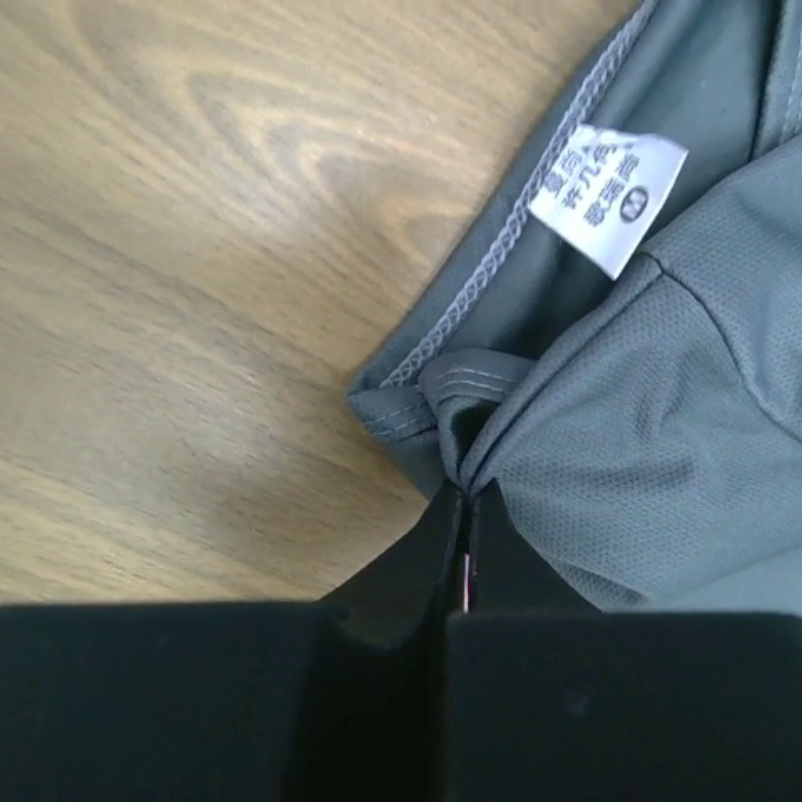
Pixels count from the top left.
### How much is the distance from the grey fabric located at (779, 418) to the white label located at (607, 184)?
approx 7.4 cm

### What does the white label measure across?
2.6 cm wide.

### Which of the grey fabric located at (779, 418) or the white label is the shorter distance from the camera?
The white label, I think.

